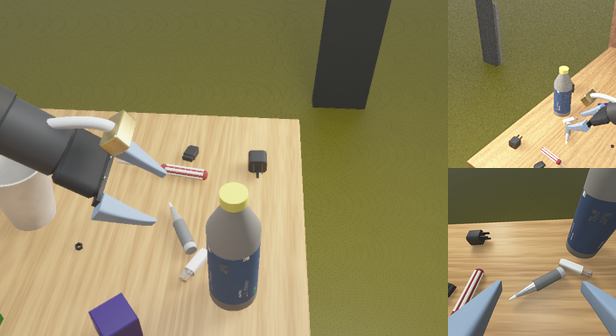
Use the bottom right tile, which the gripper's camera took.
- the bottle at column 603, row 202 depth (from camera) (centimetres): 10.8
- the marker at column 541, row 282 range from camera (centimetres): 14.9
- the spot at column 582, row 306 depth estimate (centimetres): 14.3
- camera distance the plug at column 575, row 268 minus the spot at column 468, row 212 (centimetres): -148.1
